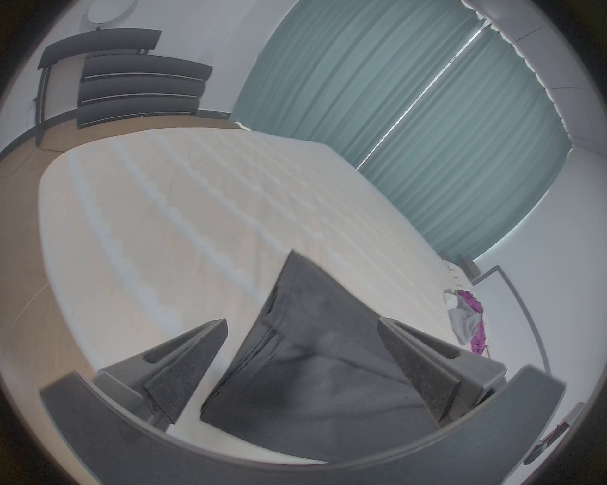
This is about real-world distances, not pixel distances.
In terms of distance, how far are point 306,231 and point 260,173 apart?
0.545 ft

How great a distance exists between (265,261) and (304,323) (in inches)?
3.46

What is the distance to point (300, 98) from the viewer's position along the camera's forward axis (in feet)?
4.30

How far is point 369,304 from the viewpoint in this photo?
0.26 metres

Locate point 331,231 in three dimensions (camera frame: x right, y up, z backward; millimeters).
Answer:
(60, 23, -338)

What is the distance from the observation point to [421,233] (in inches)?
60.18

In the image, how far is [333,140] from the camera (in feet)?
4.70

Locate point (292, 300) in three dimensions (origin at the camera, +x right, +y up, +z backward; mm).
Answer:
(-11, -60, -164)

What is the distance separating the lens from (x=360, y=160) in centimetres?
143.4

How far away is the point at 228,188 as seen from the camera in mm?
240

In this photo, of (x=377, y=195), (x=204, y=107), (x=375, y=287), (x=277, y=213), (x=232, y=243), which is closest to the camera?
(x=232, y=243)

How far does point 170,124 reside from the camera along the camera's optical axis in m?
0.94

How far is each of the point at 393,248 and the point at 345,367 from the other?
1.505 feet

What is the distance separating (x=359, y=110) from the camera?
1.20m

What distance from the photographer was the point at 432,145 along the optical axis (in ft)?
3.55

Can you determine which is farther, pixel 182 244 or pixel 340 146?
pixel 340 146

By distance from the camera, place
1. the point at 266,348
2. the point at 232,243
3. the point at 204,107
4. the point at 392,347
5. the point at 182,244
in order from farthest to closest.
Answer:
the point at 204,107
the point at 232,243
the point at 182,244
the point at 266,348
the point at 392,347

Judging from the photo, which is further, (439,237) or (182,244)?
(439,237)

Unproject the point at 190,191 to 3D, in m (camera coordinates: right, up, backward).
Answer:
(-0.154, 0.071, -0.192)

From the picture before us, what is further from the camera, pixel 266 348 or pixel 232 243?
pixel 232 243

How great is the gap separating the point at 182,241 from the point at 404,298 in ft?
1.47

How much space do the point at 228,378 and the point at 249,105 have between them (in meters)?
2.27

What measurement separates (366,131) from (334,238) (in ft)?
4.87
